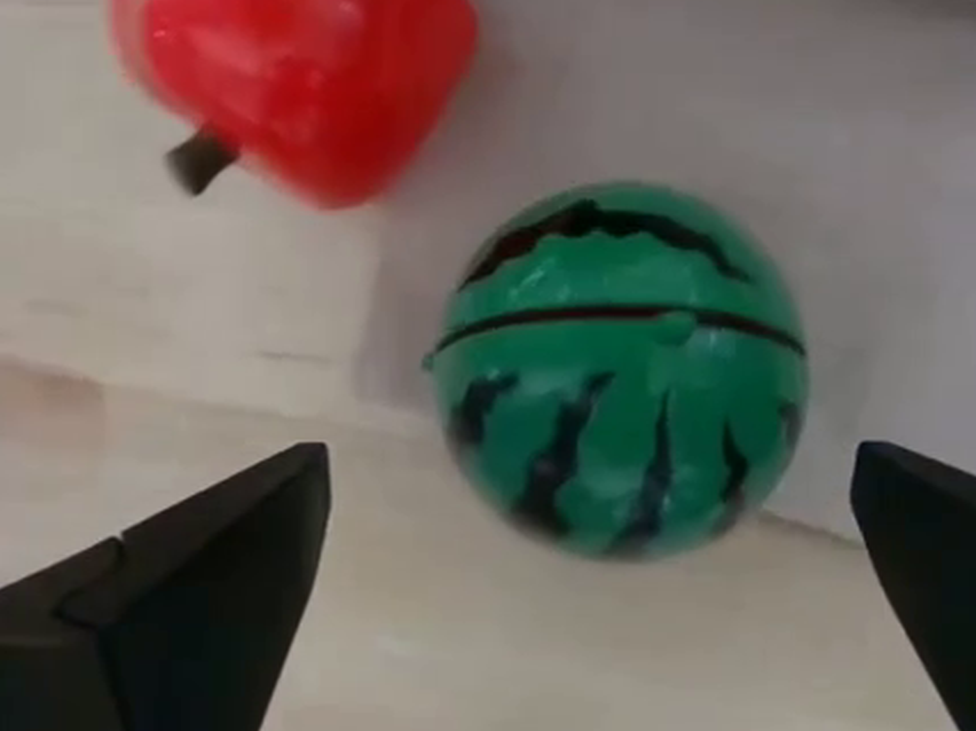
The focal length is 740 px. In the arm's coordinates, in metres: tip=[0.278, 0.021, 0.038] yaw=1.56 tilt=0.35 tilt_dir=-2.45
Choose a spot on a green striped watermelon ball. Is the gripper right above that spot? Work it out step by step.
Green striped watermelon ball: at (622, 367)
Going straight down, the gripper lands at: (608, 472)
Gap right in the picture: about 0.003 m
Gap up in the picture: about 0.016 m
Picture right, in the arm's axes = (cos(yaw), sin(yaw)) = (cos(1.56), sin(1.56)) = (0.011, 1.000)
Picture up, in the arm's axes = (-sin(yaw), cos(yaw)) = (-1.000, 0.011)
Move = gap right * picture right + gap up * picture up = 0.003 * (0.011, 1.000) + 0.016 * (-1.000, 0.011) = (-0.016, 0.003) m
New position = tip + move = (0.278, 0.021) + (-0.016, 0.003) = (0.262, 0.024) m
Length of the move = sqrt((-0.016)^2 + 0.003^2) = 0.016 m
Lined up (within 0.02 m)? 0.016 < 0.02, so yes
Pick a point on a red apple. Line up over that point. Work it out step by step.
Red apple: at (301, 53)
Going straight down, the gripper lands at: (608, 472)
Gap right in the picture: about -0.053 m
Gap up in the picture: about 0.064 m
Picture right, in the arm's axes = (cos(yaw), sin(yaw)) = (cos(1.56), sin(1.56)) = (0.011, 1.000)
Picture up, in the arm's axes = (-sin(yaw), cos(yaw)) = (-1.000, 0.011)
Move = gap right * picture right + gap up * picture up = -0.053 * (0.011, 1.000) + 0.064 * (-1.000, 0.011) = (-0.065, -0.052) m
New position = tip + move = (0.278, 0.021) + (-0.065, -0.052) = (0.213, -0.031) m
Length of the move = sqrt((-0.065)^2 + (-0.052)^2) = 0.083 m
Lined up before moving (within 0.02 m)? 0.083 >= 0.02, so no
